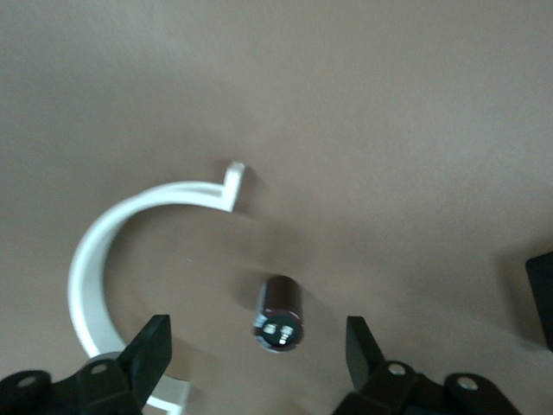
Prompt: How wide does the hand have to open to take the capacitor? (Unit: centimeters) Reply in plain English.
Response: The physical width of the capacitor comes out to 2.5 cm.

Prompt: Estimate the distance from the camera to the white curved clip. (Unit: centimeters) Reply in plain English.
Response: The distance between the lens and the white curved clip is 22.6 cm.

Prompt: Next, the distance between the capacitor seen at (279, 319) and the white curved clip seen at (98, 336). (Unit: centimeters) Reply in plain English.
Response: The direct distance between the capacitor seen at (279, 319) and the white curved clip seen at (98, 336) works out to 13.3 cm.

